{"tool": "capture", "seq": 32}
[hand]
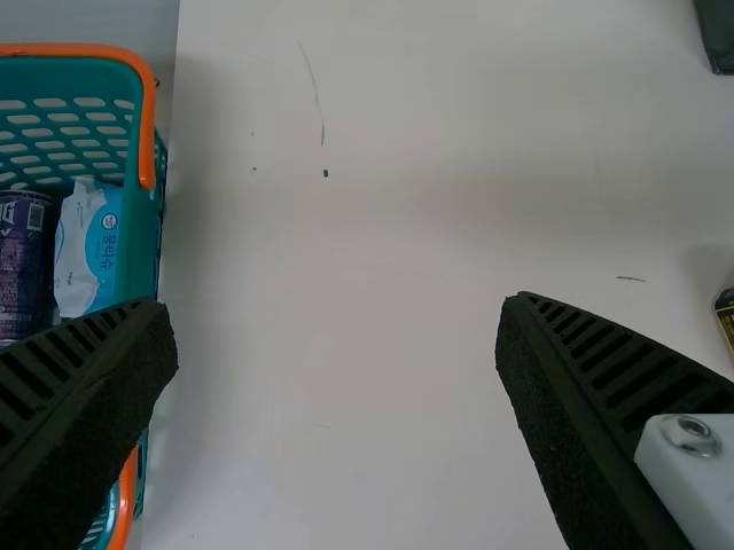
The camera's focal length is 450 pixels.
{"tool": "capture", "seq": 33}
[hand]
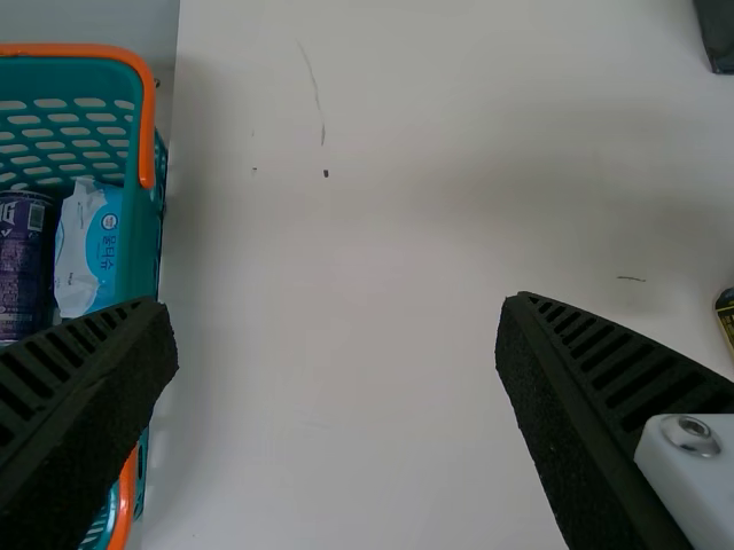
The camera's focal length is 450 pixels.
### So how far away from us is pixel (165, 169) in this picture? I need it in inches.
approx. 14.0 in

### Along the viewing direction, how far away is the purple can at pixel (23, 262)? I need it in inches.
approx. 16.7 in

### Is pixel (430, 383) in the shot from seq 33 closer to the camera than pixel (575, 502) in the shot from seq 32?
no

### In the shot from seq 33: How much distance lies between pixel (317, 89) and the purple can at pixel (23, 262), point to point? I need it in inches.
approx. 12.8 in

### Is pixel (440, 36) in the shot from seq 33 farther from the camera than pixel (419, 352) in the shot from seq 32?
yes

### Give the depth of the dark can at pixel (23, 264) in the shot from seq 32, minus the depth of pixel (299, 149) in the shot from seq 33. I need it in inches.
2.3 in

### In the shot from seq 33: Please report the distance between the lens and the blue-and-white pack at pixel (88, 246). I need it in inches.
approx. 17.7 in

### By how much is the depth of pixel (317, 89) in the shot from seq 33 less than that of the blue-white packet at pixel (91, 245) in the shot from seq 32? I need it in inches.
2.8 in

